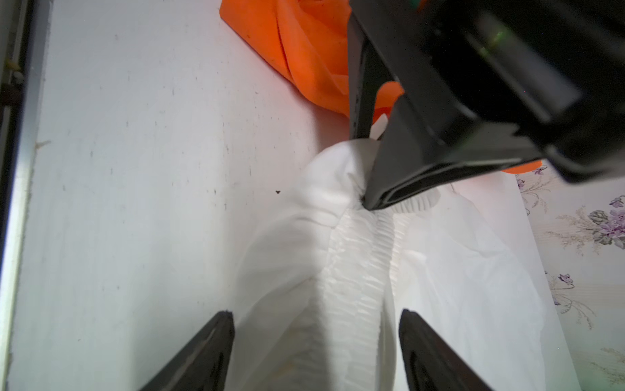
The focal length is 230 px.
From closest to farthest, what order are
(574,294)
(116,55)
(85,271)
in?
(85,271), (116,55), (574,294)

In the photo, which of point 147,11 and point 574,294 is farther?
point 574,294

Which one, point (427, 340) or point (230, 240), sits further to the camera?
point (230, 240)

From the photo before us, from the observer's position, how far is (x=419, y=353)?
0.080 m

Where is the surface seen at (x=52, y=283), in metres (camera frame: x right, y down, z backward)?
(-0.108, 0.034, -0.094)

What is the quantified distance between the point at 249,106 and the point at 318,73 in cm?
6.2

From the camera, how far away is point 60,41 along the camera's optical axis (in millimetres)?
114

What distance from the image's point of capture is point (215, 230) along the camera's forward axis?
13.3 centimetres

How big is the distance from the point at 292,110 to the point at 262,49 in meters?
0.047

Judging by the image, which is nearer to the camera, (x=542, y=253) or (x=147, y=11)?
(x=147, y=11)

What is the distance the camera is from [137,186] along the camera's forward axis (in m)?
0.118

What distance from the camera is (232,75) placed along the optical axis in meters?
0.163

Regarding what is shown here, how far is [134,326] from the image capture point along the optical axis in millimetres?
105

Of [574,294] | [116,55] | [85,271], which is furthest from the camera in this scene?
[574,294]

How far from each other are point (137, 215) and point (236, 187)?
0.173 ft

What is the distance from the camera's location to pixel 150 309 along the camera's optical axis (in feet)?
0.360

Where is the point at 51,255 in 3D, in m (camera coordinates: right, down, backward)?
(-0.110, 0.024, -0.096)

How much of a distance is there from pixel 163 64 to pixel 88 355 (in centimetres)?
14.3

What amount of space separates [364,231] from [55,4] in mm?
198

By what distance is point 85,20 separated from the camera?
0.122 meters

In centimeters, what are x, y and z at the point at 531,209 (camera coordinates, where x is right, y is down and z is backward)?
(48.3, 2.9, -50.2)

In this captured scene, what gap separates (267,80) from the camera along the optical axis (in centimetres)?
17.9

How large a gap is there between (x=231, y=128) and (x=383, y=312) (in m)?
0.141
